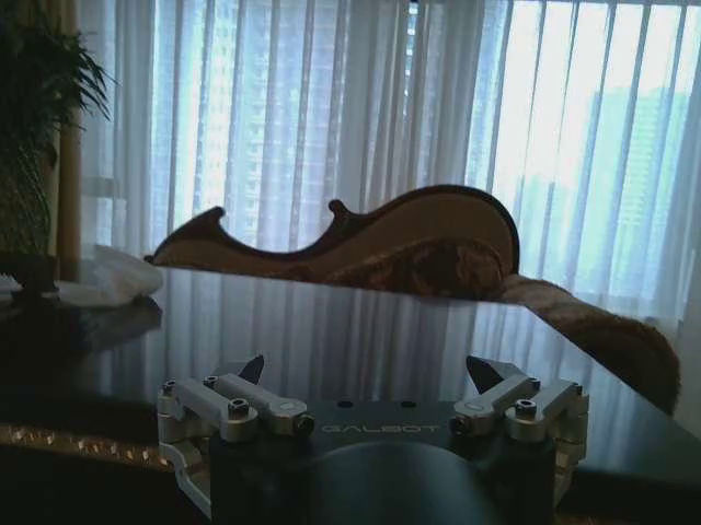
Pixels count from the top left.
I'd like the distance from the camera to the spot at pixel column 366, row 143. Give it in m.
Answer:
2.47 metres
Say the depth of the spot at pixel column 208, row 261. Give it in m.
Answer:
1.94 metres
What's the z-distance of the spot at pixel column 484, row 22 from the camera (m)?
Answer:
2.36 metres
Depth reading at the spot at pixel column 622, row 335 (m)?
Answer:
0.98 metres
